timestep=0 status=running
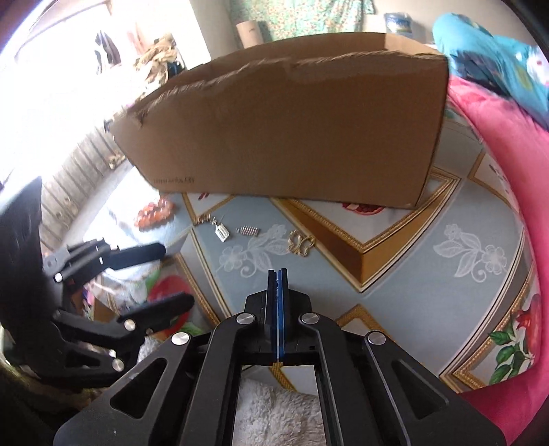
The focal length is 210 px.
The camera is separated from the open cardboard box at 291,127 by 13.0 centimetres.
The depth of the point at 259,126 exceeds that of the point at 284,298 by 4.3 centimetres.
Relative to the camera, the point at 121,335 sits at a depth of 6.6 centimetres.
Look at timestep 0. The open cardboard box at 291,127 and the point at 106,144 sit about 268.1 centimetres from each other.
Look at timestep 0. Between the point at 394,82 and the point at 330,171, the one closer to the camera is the point at 394,82.
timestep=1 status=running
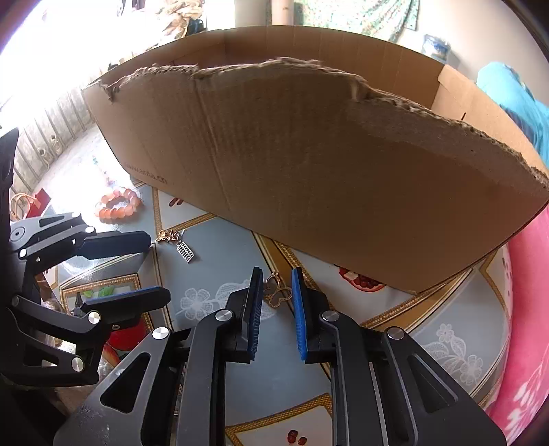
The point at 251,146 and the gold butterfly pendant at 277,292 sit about 11.3 centimetres from each other.
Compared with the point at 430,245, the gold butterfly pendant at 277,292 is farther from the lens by 6.3 centimetres.
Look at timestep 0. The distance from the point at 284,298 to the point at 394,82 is 12.6 centimetres.
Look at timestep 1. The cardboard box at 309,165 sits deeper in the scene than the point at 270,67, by 3.6 centimetres.
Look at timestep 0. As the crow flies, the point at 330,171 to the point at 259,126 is 6.2 centimetres.
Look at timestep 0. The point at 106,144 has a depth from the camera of 169.4 centimetres.
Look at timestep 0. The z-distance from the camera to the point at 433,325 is 10.2 centimetres.
